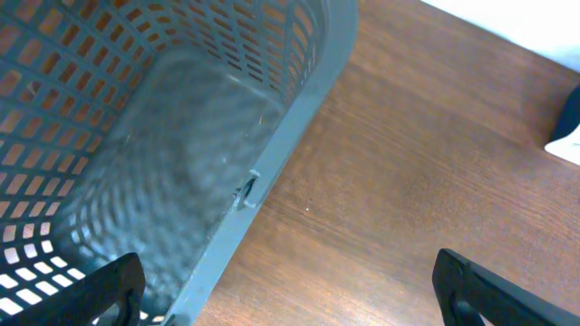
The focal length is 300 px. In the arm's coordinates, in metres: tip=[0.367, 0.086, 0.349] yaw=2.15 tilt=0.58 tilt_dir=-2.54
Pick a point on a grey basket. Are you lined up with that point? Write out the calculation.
Grey basket: at (143, 181)
Going straight down, the gripper lands at: (294, 215)
Gap right in the image: about -0.226 m
Gap up in the image: about 0.050 m
Image right, in the arm's axes = (cos(yaw), sin(yaw)) = (cos(2.15), sin(2.15)) = (-0.547, 0.837)
Image up, in the arm's axes = (-sin(yaw), cos(yaw)) = (-0.837, -0.547)
Move = gap right * image right + gap up * image up = -0.226 * (-0.547, 0.837) + 0.050 * (-0.837, -0.547) = (0.082, -0.217) m
New position = tip + move = (0.367, 0.086) + (0.082, -0.217) = (0.449, -0.131) m
Length of the move = sqrt(0.082^2 + (-0.217)^2) = 0.232 m
Lined up (within 0.02 m)? 0.232 >= 0.02, so no
